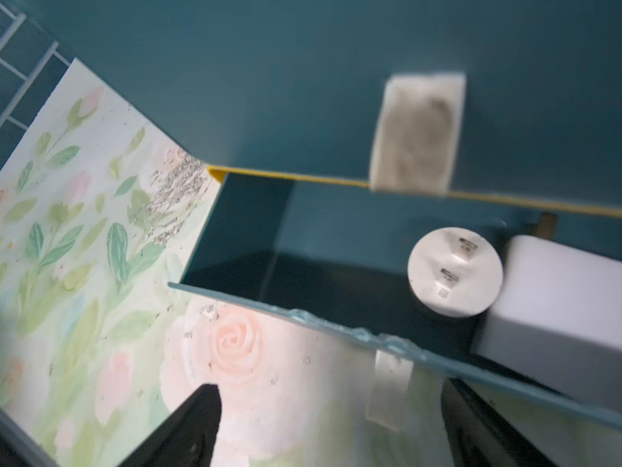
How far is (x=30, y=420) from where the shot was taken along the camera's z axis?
0.206 meters

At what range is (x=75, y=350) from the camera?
214 millimetres

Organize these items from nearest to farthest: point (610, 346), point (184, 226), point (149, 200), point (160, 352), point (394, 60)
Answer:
point (394, 60) → point (610, 346) → point (160, 352) → point (184, 226) → point (149, 200)

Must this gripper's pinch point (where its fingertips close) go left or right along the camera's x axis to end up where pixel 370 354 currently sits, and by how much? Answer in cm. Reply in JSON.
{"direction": "right", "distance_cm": 2.7}

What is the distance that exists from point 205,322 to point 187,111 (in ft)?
0.449

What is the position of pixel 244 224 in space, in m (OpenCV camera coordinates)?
(-0.036, -0.004, 0.145)

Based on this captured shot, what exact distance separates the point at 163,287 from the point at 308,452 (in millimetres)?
148

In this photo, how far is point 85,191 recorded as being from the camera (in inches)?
11.24

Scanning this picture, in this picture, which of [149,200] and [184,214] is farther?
[149,200]

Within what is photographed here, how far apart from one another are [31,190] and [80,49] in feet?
1.195

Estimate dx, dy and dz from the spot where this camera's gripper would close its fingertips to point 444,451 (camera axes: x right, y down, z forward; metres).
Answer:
(0.056, 0.039, 0.020)

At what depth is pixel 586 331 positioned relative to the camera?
3.54 inches

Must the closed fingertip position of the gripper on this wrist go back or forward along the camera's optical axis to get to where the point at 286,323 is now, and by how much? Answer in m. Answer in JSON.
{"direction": "forward", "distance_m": 0.066}

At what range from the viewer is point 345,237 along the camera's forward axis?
0.158m

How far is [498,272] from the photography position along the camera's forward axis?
100 mm

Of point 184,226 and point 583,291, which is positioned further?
point 184,226

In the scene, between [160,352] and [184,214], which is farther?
[184,214]

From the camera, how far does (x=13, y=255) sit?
0.292 metres

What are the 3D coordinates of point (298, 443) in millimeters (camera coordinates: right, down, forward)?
(-6, 103, 136)

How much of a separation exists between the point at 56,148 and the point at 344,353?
16.39 inches

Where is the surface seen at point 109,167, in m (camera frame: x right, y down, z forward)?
(-0.212, -0.064, 0.286)

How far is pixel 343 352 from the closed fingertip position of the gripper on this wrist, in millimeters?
52

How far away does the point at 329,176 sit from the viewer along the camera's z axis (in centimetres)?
9.1

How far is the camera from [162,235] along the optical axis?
0.734 feet

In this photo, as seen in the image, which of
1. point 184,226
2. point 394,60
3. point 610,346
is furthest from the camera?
point 184,226

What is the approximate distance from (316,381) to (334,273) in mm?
56

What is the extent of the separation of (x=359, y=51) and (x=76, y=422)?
0.275 metres
